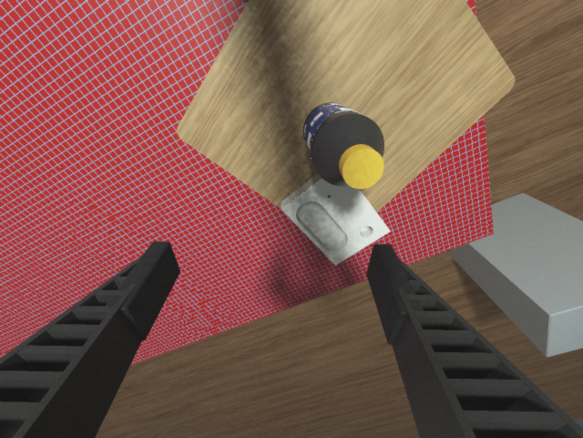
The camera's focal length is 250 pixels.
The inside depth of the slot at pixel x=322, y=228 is 1.7 cm.
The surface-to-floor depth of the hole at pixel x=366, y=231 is 1.7 cm.
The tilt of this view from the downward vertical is 30°.
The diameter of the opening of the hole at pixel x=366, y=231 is 2.0 cm.
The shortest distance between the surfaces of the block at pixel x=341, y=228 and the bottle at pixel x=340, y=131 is 0.7 cm.
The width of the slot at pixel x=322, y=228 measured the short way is 4.1 cm.
